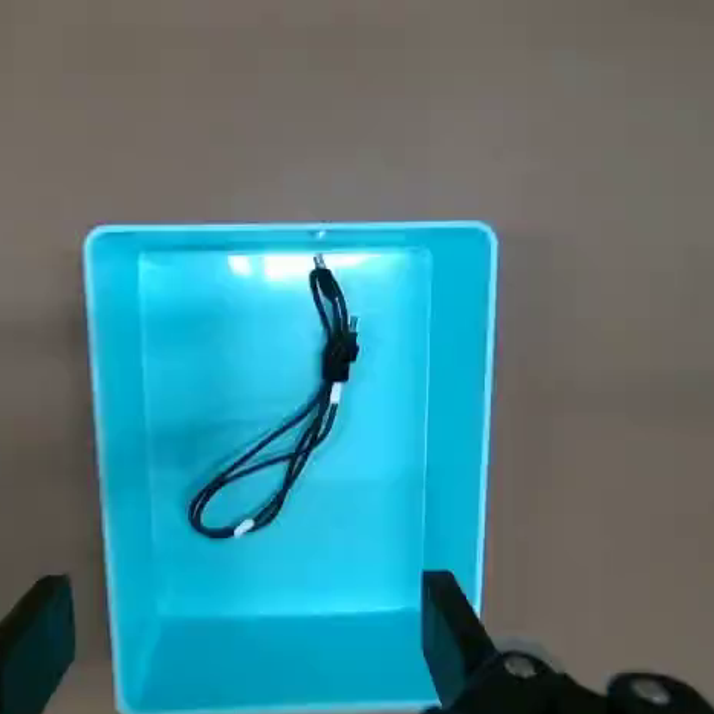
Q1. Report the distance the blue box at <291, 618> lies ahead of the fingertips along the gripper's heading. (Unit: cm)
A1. 30.9 cm.

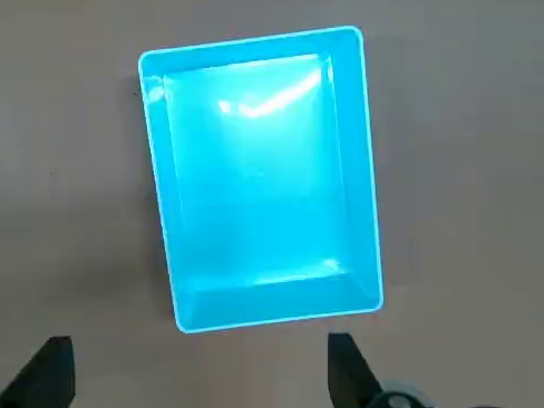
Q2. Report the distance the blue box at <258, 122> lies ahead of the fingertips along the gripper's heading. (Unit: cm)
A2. 42.4 cm.

